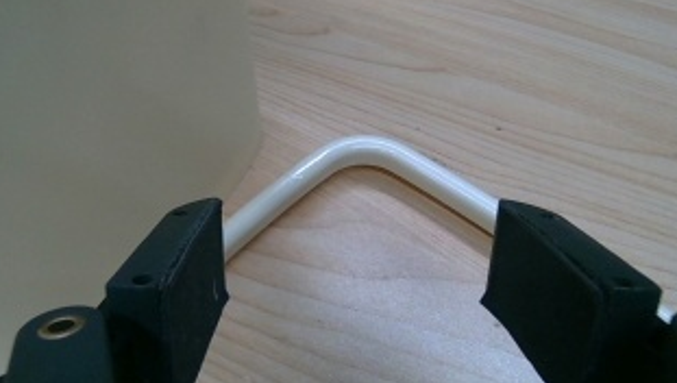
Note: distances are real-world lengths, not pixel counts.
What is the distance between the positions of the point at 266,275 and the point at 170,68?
85mm

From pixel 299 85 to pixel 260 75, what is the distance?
2.1 cm

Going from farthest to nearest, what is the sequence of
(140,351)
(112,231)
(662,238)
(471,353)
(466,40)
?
(466,40)
(662,238)
(471,353)
(112,231)
(140,351)

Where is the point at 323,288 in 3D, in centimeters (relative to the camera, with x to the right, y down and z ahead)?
(-0.6, 3.5, 16.9)

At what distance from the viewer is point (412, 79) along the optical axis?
231mm

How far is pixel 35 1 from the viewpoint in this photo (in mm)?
91

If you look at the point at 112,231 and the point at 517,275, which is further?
the point at 112,231

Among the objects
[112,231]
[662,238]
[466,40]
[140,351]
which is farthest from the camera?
[466,40]

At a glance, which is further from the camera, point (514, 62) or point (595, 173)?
point (514, 62)

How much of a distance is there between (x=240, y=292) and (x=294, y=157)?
0.210 ft

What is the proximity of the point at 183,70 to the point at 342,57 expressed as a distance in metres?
0.13

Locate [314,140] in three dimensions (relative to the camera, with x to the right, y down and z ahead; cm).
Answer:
(-1.1, -2.2, 20.9)

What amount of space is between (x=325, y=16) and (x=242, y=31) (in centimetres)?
11.6

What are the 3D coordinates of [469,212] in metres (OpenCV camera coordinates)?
(0.049, 0.008, 0.182)

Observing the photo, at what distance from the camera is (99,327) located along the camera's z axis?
6.0 cm

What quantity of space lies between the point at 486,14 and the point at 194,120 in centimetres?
18.5

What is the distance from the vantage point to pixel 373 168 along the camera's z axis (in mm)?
200

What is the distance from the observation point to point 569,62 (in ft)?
0.78

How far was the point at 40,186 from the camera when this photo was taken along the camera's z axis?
0.277 feet

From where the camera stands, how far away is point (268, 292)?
0.17m

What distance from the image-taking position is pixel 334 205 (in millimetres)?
189

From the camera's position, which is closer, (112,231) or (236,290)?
(112,231)

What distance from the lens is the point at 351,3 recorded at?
0.875 ft
